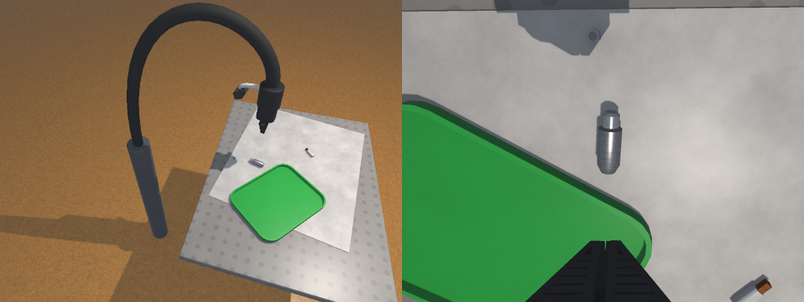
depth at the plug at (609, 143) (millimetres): 261
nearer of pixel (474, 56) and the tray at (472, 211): pixel (474, 56)
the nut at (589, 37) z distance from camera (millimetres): 247
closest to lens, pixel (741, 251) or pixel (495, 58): pixel (495, 58)
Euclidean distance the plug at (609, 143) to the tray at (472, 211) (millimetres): 157
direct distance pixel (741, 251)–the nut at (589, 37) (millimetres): 243
